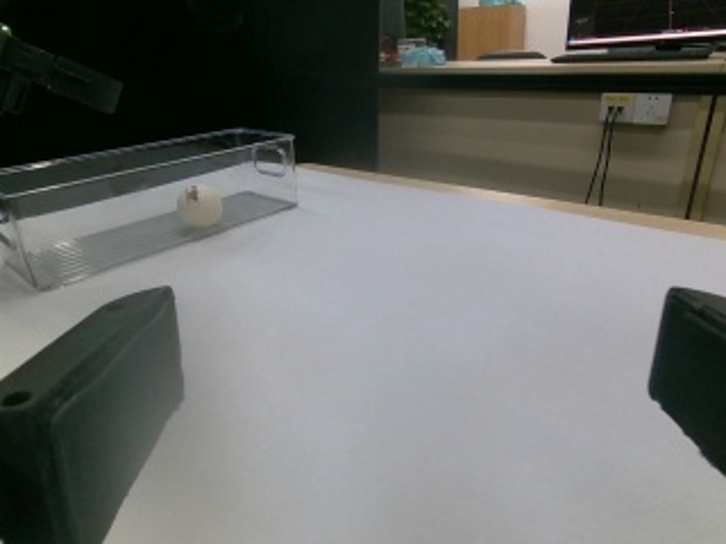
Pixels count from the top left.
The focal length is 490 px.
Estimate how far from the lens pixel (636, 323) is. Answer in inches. 10.9 inches
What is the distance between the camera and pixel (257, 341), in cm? 28.6 centimetres
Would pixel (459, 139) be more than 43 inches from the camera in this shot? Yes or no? Yes
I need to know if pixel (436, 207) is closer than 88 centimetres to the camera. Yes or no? Yes
